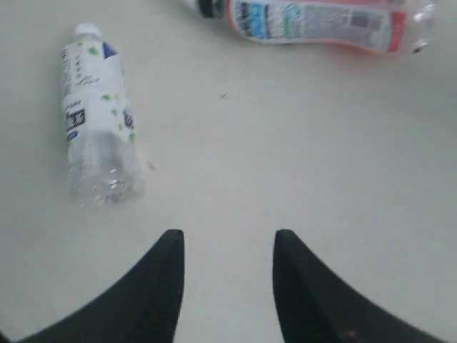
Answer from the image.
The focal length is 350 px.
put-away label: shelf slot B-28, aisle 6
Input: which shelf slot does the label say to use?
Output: the label says slot B-28.
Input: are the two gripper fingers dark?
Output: yes, they're black
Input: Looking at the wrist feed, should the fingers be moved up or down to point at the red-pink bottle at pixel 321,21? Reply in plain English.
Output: I'd say up.
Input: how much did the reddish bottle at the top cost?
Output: i can't tell its price from the photo.
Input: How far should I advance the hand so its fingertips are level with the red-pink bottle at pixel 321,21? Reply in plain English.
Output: Approximately 22.3 cm.
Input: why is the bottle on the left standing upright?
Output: it isn't upright, it's lying on its side.
